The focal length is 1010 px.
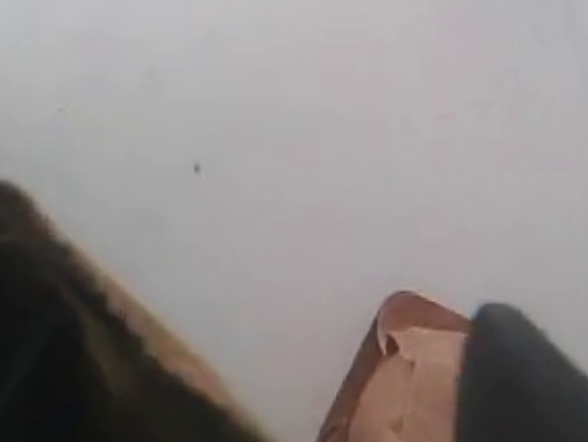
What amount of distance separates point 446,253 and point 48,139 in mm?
140

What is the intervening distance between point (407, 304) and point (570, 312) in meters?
0.058

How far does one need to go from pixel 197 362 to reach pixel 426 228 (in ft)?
0.288

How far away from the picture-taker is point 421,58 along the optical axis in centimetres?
35.1

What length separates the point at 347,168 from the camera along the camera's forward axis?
1.134ft

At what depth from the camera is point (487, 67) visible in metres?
0.351

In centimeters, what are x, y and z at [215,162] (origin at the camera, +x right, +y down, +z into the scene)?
(-2.7, -2.0, 34.4)

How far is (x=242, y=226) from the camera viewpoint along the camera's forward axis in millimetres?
342

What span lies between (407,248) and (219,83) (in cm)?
8.5

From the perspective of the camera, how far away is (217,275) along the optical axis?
0.340 metres

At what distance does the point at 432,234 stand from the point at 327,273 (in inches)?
1.49

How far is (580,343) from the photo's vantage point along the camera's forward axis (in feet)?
1.121

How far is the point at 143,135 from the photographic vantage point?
34.4cm

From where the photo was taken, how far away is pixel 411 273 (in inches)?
13.48

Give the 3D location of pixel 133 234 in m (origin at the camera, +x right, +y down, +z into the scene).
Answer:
(-0.054, 0.004, 0.341)

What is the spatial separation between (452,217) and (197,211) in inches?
3.40

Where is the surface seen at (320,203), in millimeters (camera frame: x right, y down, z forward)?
(9, -6, 344)

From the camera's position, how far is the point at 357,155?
1.136 feet
